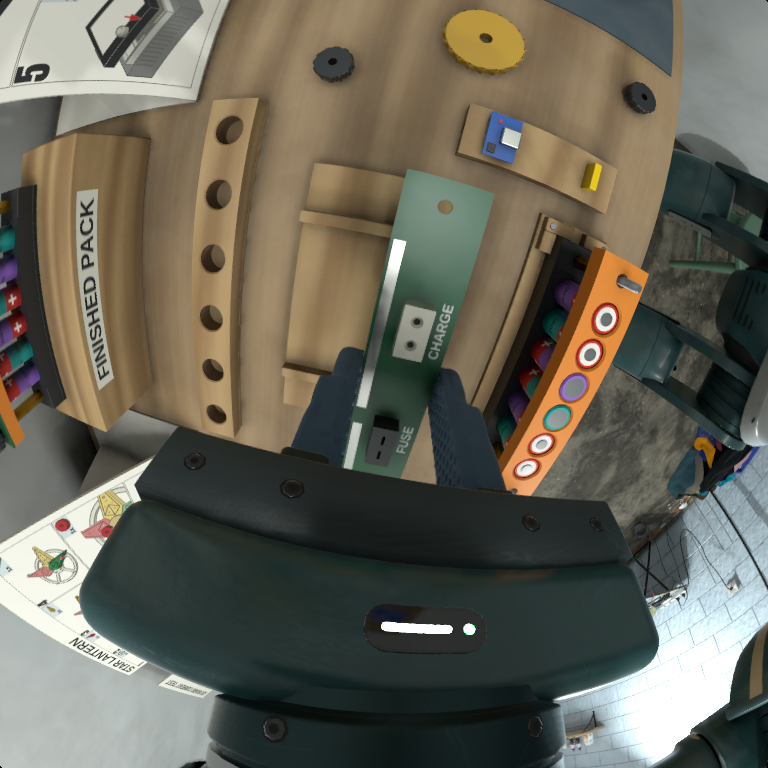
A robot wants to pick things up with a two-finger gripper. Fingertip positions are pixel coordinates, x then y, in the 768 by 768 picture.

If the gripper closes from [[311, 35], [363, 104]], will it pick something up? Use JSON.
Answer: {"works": true}

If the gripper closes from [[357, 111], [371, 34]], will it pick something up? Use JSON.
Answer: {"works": false, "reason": "slips"}

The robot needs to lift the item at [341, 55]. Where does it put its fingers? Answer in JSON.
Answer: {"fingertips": [[302, 83], [370, 55]]}

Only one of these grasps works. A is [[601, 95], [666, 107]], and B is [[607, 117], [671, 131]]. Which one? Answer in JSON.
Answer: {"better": "A", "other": "slips"}

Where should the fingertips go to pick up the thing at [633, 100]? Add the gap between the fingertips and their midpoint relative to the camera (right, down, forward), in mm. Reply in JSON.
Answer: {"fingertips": [[620, 72], [649, 126]], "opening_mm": 47, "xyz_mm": [186, -210, 121]}

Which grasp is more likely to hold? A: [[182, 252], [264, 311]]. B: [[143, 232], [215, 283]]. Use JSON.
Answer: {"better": "A", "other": "finger_hits_object"}

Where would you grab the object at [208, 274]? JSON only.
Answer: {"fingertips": [[189, 280], [254, 290]]}

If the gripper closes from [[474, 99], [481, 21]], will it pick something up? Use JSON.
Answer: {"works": false, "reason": "finger_hits_object"}

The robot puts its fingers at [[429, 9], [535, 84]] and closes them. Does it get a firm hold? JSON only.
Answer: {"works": true}

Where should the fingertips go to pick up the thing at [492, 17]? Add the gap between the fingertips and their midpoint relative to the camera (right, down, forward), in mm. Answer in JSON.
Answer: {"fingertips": [[428, 21], [535, 70]], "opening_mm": 77, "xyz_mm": [65, -222, 122]}

